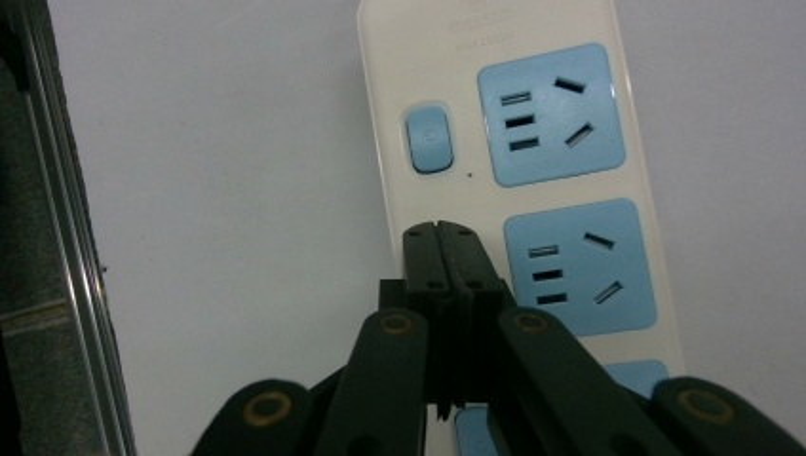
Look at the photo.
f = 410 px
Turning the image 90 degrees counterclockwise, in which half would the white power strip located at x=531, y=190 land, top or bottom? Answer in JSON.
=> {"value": "top"}
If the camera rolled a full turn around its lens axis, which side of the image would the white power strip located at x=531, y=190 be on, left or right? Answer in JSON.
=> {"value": "right"}
